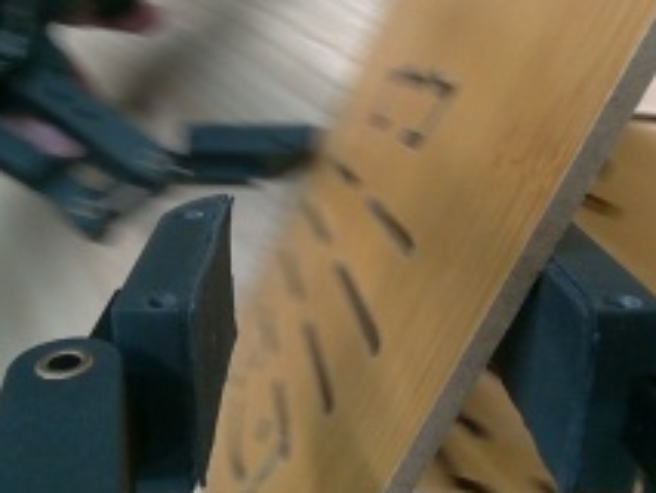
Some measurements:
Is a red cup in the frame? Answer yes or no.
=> No.
